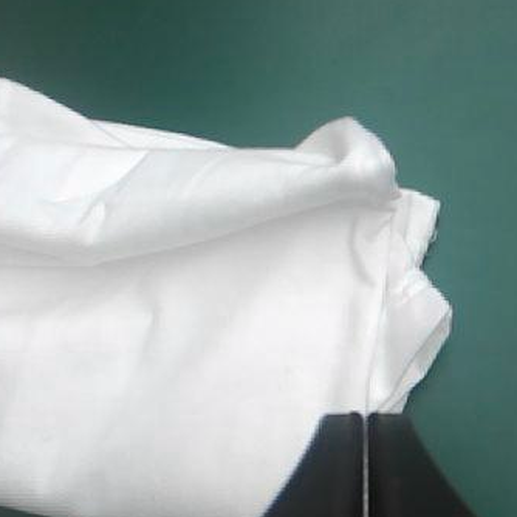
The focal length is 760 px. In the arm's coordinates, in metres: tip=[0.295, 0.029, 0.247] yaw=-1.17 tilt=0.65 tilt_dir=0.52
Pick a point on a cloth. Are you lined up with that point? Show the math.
Cloth: pixel (116, 319)
Where the gripper would land, going straight down: (390, 482)
Gap right in the picture ≈ -0.102 m
Gap up in the picture ≈ 0.056 m
Picture right, in the arm's axes = (cos(yaw), sin(yaw)) = (cos(-1.17), sin(-1.17)) = (0.390, -0.921)
Picture up, in the arm's axes = (-sin(yaw), cos(yaw)) = (0.921, 0.390)
Move = gap right · picture right + gap up · picture up = -0.102 · (0.390, -0.921) + 0.056 · (0.921, 0.390) = (0.012, 0.116) m
New position = tip + move = (0.295, 0.029) + (0.012, 0.116) = (0.307, 0.145) m
Length of the move = √(0.012² + 0.116²) = 0.117 m
Lined up (within 0.02 m)? 0.117 ≥ 0.02, so no
